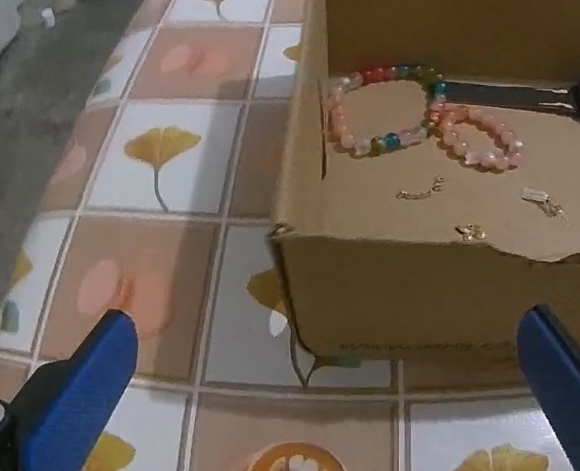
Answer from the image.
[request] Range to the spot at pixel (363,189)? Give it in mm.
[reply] 279 mm
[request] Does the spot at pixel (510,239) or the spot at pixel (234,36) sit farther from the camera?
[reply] the spot at pixel (234,36)
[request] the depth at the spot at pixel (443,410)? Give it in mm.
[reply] 207 mm
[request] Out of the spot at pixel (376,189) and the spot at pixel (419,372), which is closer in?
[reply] the spot at pixel (419,372)
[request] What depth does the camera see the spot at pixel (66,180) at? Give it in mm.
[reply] 305 mm
